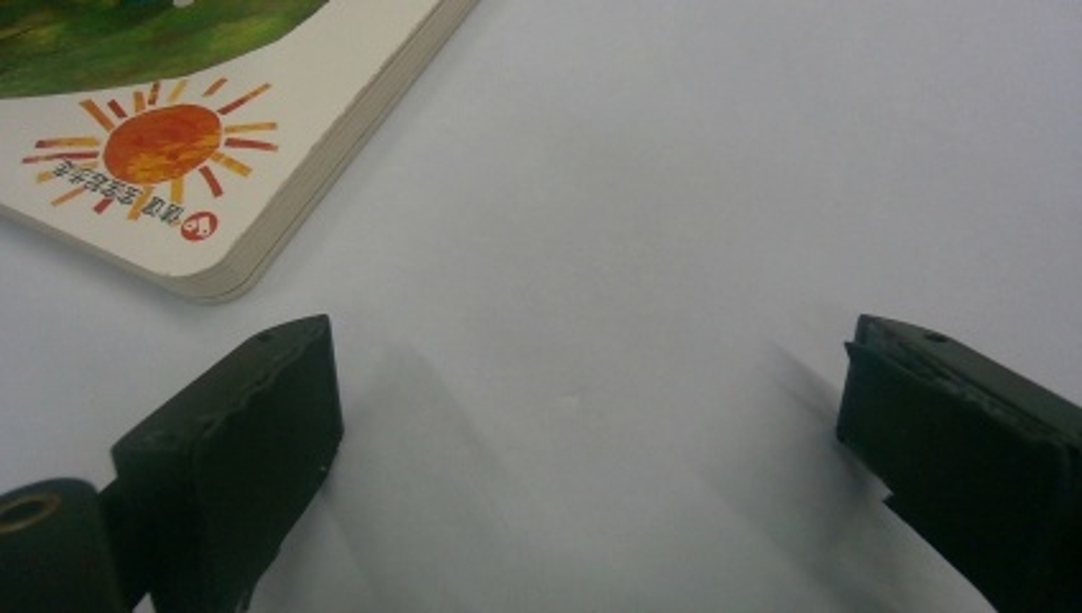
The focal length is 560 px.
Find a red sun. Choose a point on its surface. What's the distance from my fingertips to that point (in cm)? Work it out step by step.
Where the fingertips would meet: at (583, 338), depth ≈ 11.2 cm
Red sun: at (192, 141), depth ≈ 11.2 cm
Ahead = object depth - fingertip depth = 11.2 - 11.2 = 0.0 cm
Right of the fingertips ≈ -7.9 cm
Down from the fingertips ≈ -4.0 cm
Total distance = sqrt(ahead^2 + right^2 + down^2) = sqrt(0.0^2 + (-7.9)^2 + (-4.0)^2) = 8.9 cm
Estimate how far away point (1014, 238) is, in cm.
11.6
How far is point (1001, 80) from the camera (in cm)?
13.8
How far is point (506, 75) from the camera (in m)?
0.138
